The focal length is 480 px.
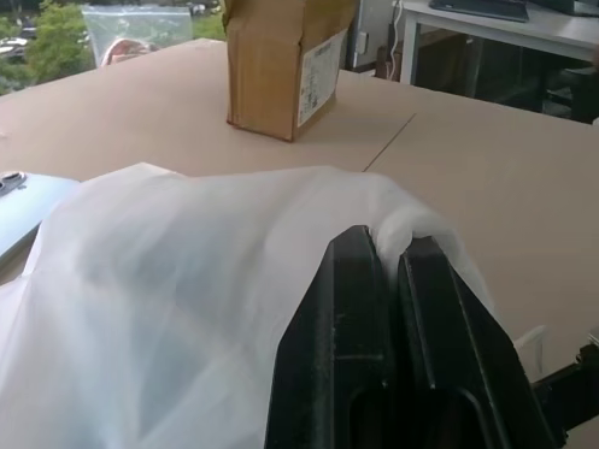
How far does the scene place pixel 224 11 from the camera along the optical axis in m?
0.43

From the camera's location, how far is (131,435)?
0.10 metres

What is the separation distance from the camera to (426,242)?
0.08 m

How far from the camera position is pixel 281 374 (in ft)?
0.21

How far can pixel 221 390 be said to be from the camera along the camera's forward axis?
93 millimetres

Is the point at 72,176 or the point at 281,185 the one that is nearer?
the point at 281,185

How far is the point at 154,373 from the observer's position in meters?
0.10

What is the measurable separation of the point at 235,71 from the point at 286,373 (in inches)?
16.97

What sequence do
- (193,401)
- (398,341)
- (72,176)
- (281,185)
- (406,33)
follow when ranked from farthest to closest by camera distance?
(406,33), (72,176), (281,185), (193,401), (398,341)

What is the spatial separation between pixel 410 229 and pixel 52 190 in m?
0.33

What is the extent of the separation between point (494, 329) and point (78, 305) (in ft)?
0.33

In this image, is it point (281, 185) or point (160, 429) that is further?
point (281, 185)

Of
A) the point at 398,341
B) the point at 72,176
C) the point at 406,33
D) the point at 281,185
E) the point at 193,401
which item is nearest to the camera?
the point at 398,341

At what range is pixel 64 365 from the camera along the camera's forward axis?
116 millimetres

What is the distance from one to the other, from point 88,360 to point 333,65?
463 millimetres

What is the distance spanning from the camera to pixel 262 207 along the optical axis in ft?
0.41

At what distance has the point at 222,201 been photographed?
0.429ft

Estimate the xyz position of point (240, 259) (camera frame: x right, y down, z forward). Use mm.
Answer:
(-14, 8, 112)

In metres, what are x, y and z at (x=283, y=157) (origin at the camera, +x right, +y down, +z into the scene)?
(-0.015, -0.063, 0.443)

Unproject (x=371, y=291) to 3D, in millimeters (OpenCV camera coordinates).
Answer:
(11, 10, 70)

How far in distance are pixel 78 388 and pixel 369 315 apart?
0.256 feet
